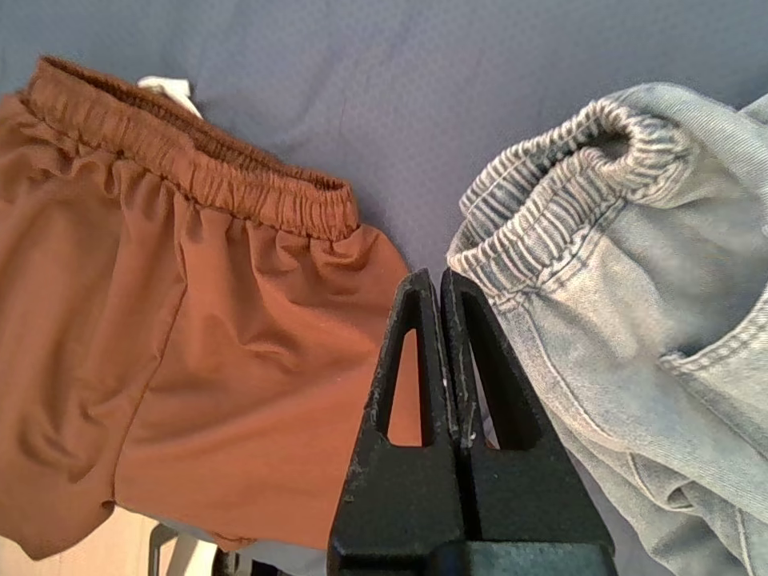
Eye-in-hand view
1. What is the maximum extent of the elastic waistband seen at [117, 117] in centimeters?
Approx. 26.8cm.
